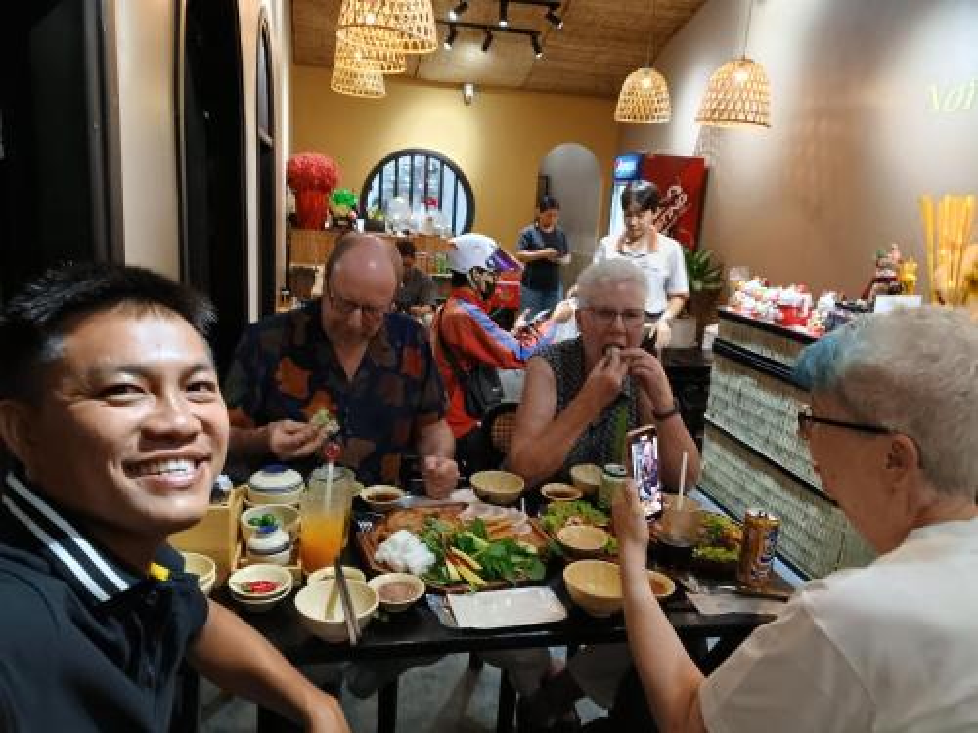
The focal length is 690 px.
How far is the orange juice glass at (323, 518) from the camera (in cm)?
140.6
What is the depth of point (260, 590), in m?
1.271
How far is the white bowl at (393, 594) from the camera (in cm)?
131.2
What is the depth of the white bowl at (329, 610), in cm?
123.2
